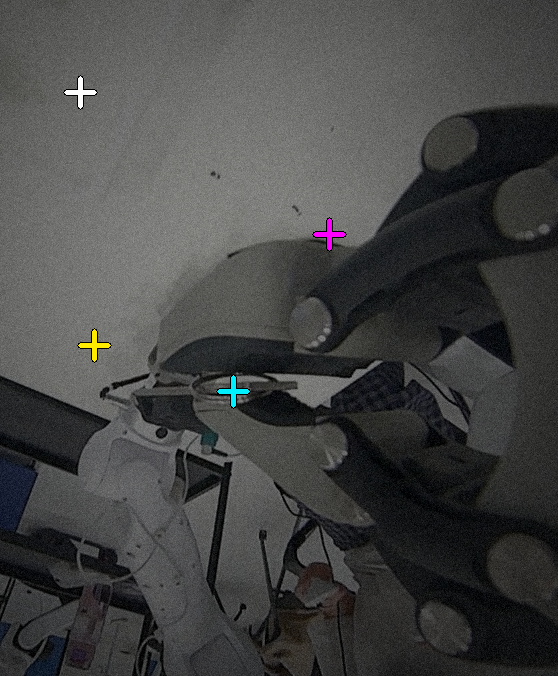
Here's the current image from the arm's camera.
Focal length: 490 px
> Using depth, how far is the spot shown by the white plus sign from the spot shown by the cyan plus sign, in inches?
about 13.8 inches
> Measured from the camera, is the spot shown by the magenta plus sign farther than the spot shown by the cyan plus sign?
yes
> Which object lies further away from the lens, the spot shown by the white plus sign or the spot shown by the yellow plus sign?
the spot shown by the yellow plus sign
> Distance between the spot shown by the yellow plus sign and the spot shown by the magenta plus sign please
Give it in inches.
about 13.9 inches
